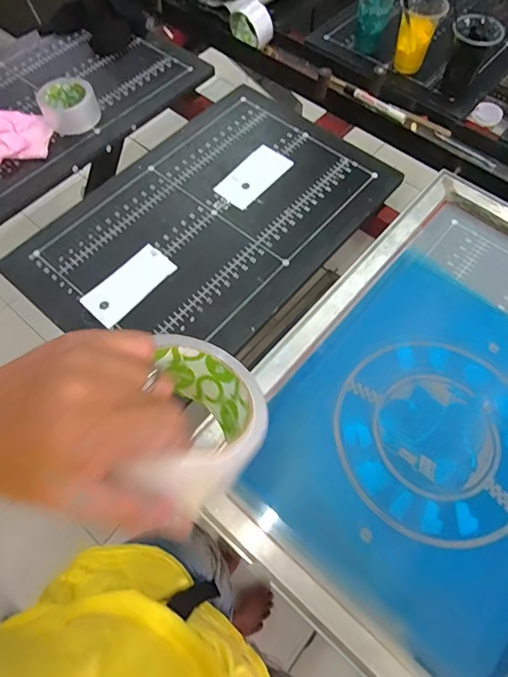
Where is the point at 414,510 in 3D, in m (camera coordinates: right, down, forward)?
(0.196, 0.210, 0.515)

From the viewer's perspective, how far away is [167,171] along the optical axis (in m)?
0.78

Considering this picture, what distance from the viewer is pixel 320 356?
607 mm

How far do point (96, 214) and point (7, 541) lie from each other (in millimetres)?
1237

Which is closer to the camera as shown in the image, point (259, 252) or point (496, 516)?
point (496, 516)

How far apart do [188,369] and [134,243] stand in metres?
0.49

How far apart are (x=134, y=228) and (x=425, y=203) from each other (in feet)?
1.62

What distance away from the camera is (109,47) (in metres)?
0.96

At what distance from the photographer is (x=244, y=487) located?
543mm

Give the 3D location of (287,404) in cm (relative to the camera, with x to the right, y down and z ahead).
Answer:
(4.7, 8.9, 57.7)

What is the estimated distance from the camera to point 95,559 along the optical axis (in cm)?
50.4

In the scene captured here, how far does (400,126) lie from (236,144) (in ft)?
1.05

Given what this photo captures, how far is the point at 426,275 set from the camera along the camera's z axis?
2.186 ft

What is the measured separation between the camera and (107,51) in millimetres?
960

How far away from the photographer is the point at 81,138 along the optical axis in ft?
2.73

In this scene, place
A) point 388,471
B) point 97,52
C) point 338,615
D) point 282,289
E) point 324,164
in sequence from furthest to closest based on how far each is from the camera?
point 97,52, point 324,164, point 282,289, point 388,471, point 338,615

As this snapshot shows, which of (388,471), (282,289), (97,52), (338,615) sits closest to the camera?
(338,615)

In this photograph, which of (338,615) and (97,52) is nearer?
(338,615)

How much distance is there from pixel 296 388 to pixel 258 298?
15.7 centimetres

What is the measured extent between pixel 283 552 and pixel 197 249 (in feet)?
1.53

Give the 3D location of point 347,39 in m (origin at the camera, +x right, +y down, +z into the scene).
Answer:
(0.214, -0.686, 0.948)

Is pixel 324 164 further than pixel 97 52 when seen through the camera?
No

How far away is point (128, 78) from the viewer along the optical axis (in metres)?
0.91
